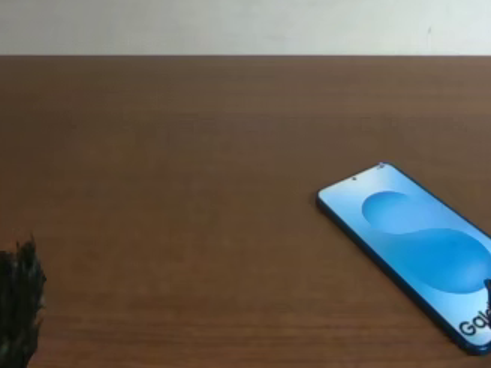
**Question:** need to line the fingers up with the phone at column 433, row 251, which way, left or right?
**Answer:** right

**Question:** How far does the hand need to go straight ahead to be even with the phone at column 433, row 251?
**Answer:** 182 mm

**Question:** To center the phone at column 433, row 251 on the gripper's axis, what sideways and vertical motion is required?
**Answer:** 105 mm right and 153 mm down

